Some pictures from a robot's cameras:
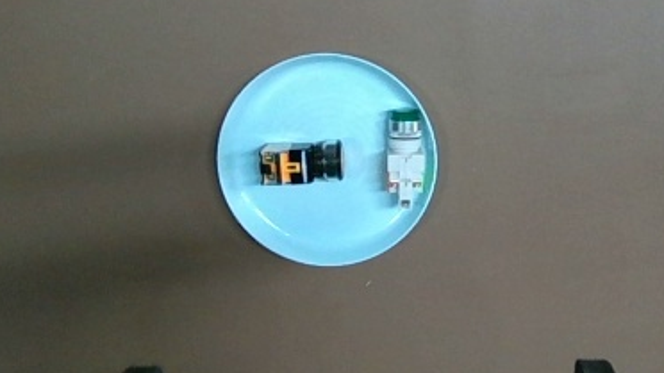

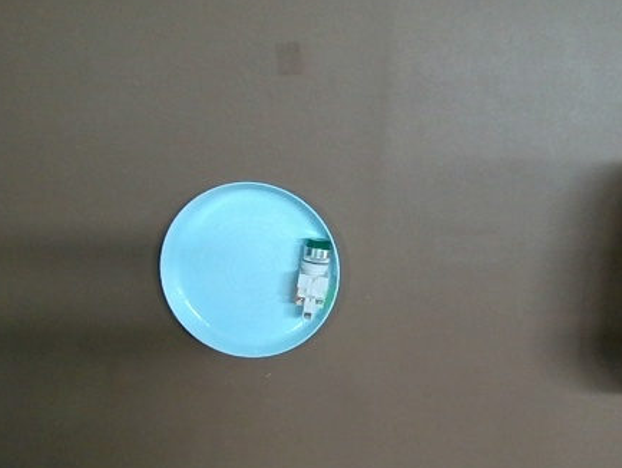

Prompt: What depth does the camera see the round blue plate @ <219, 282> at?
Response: 59.0 centimetres

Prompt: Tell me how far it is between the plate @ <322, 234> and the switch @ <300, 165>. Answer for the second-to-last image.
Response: 7.9 centimetres

